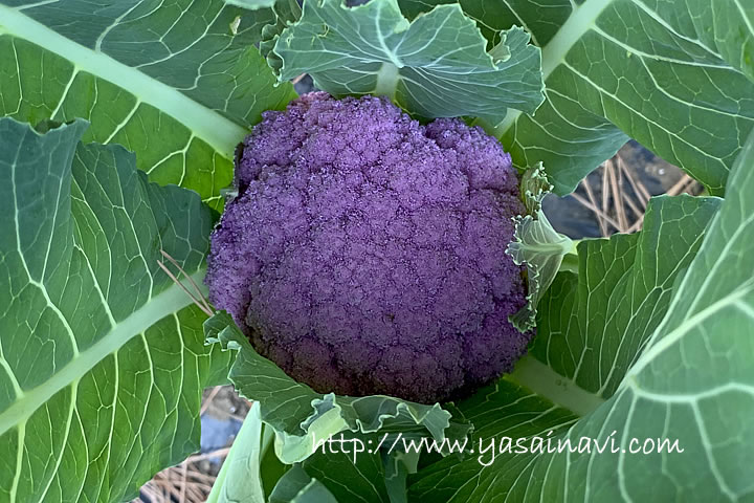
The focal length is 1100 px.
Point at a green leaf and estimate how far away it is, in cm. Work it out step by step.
Position in the image: (317, 408)
Endpoints: (206, 336), (464, 435)
Apparent size = √((464 - 206)² + (435 - 336)²) = 276 px
Real size ≈ 12.4 cm
Distance = focal length · real size / apparent size = 1100 · 12.4 / 276 = 49.4 cm
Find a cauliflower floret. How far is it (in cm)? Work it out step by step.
Position in the image: (372, 249)
Endpoints: (243, 152), (519, 356)
Apparent size = √((519 - 243)² + (356 - 152)²) = 343 px
Real size ≈ 17.7 cm
Distance = focal length · real size / apparent size = 1100 · 17.7 / 343 = 56.8 cm
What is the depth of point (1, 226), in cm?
46.6
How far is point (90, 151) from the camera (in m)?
0.515
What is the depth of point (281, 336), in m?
0.568
